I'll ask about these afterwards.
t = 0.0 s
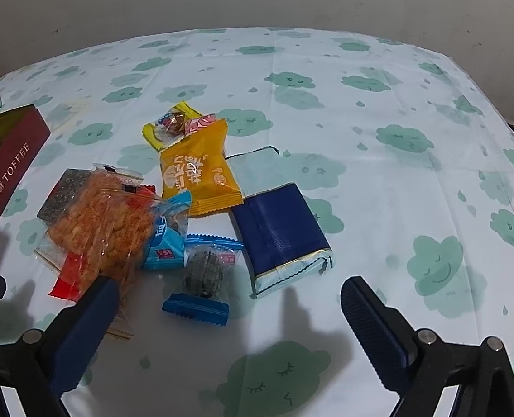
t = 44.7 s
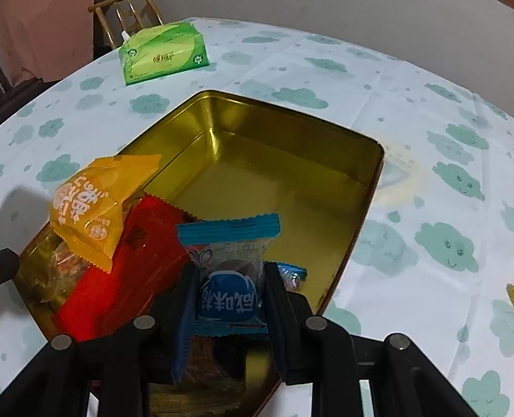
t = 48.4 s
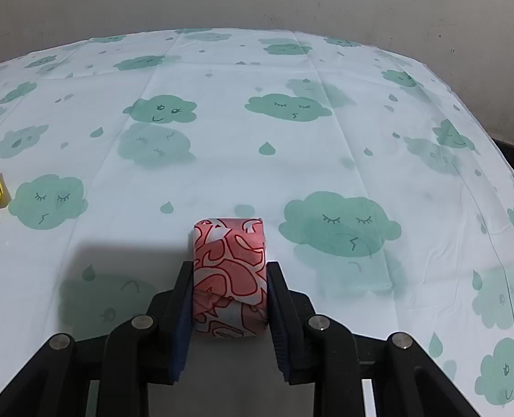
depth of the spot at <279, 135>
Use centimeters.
20.1 cm.
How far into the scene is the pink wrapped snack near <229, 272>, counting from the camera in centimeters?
10.6 cm.
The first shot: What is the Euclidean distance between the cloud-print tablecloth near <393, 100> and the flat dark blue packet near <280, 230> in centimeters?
26.0 cm.
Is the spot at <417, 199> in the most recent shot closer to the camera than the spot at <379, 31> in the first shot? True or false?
True.
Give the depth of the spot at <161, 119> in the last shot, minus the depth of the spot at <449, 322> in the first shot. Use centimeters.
4.8 cm.
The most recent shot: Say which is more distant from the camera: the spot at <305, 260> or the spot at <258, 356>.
The spot at <305, 260>.
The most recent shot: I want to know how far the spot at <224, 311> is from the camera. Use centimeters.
10.0 cm.
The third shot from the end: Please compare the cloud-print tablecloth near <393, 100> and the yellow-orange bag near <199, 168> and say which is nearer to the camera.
The yellow-orange bag.
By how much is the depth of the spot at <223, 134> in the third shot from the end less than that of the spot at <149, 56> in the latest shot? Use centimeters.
6.5 cm.
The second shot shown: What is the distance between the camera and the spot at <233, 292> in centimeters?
10.2 cm.
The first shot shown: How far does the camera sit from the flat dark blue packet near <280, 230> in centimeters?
19.1 cm.
